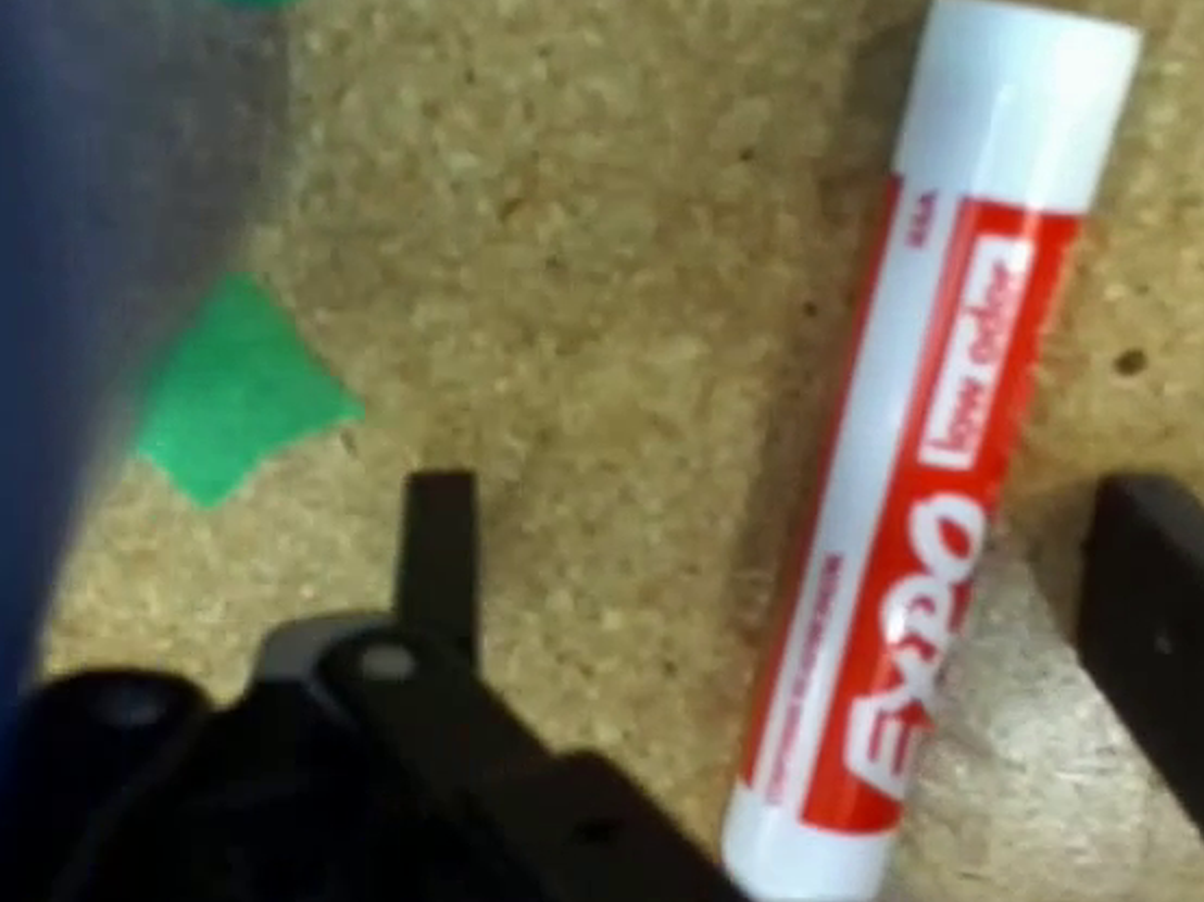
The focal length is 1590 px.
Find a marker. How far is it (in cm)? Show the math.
Position in the image: (929, 446)
Opposite edges: (832, 434), (1004, 481)
Size in the image = sqrt((1004 - 832)**2 + (481 - 434)**2) = 178 px
Real size ~ 1.6 cm
Depth = focal length * real size / size in the image = 1590 * 1.6 / 178 = 14.3 cm
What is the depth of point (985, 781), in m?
0.173
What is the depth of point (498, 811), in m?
0.096
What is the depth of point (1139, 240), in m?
0.157
